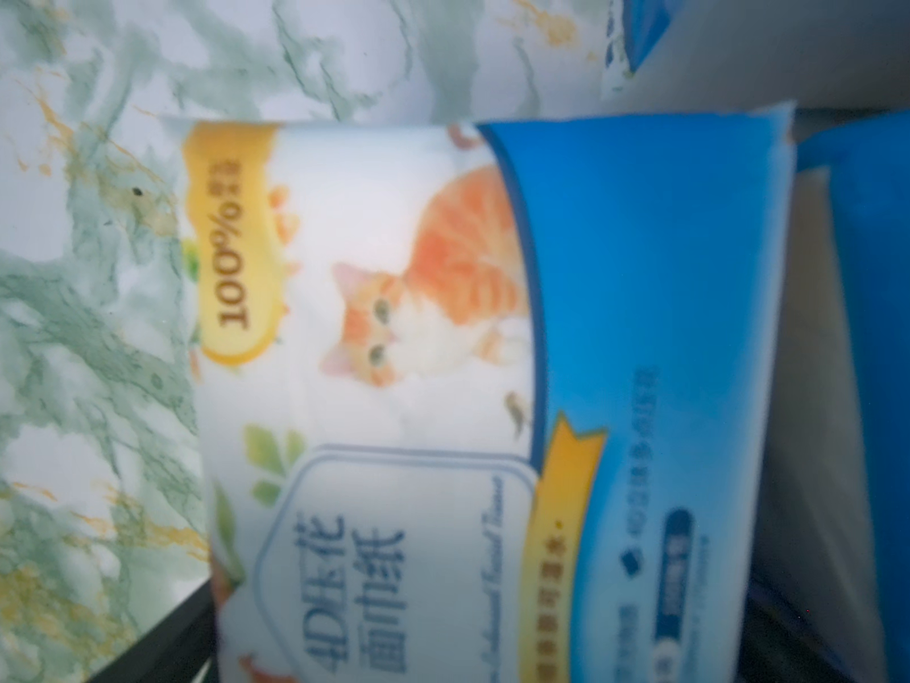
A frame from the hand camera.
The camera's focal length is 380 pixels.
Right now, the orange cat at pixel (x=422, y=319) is 6.9 centimeters from the gripper tips.
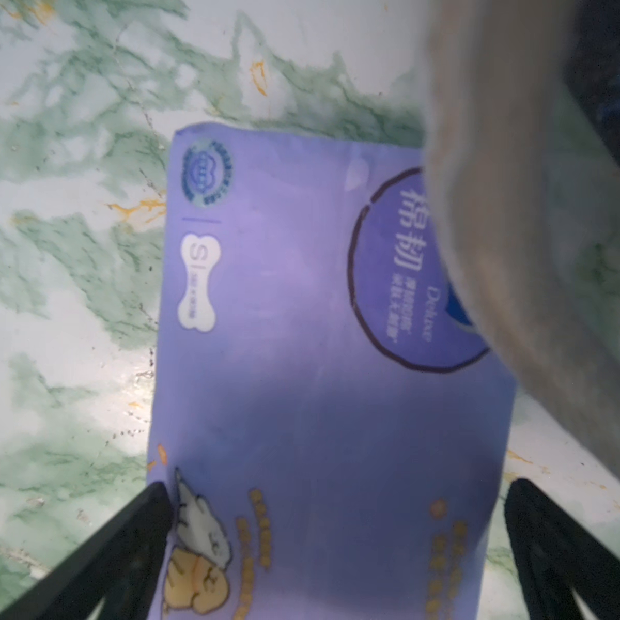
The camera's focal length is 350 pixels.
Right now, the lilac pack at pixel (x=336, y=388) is 3.2 centimeters from the gripper tips.
